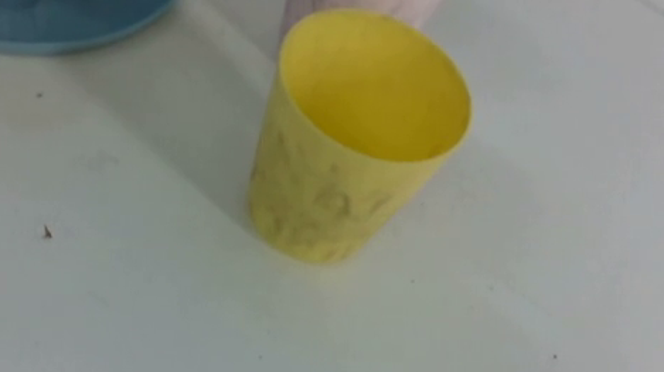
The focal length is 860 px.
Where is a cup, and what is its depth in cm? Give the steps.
Pixel: (368, 108)
Edges: (334, 261), (391, 17)
Size in pixels = √((391 − 334)² + (261 − 17)²) = 251 px
Real size ≈ 10.1 cm
Distance from the camera = focal length × real size ÷ size in pixels = 860 × 10.1 ÷ 251 = 34.6 cm
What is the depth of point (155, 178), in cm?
38.0
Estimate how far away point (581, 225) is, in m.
0.435
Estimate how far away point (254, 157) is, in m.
0.364
